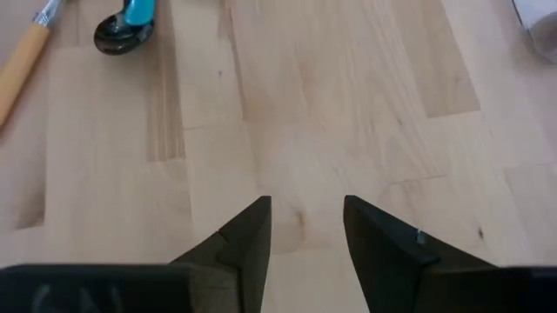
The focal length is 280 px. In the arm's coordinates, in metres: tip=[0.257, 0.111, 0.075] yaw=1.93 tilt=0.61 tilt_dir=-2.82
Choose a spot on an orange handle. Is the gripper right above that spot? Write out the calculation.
Orange handle: at (16, 72)
Going straight down, the gripper lands at: (292, 215)
Error right in the image: about -0.196 m
Error up in the image: about 0.098 m
Image right, in the arm's axes = (cos(yaw), sin(yaw)) = (cos(1.93), sin(1.93)) = (-0.352, 0.936)
Image up, in the arm's axes = (-sin(yaw), cos(yaw)) = (-0.936, -0.352)
Move = error right * image right + error up * image up = -0.196 * (-0.352, 0.936) + 0.098 * (-0.936, -0.352) = (-0.023, -0.218) m
Target = tip + move = (0.257, 0.111) + (-0.023, -0.218) = (0.234, -0.107) m
Distance to move = sqrt((-0.023)^2 + (-0.218)^2) = 0.219 m
Lined up (within 0.02 m)? 0.219 >= 0.02, so no
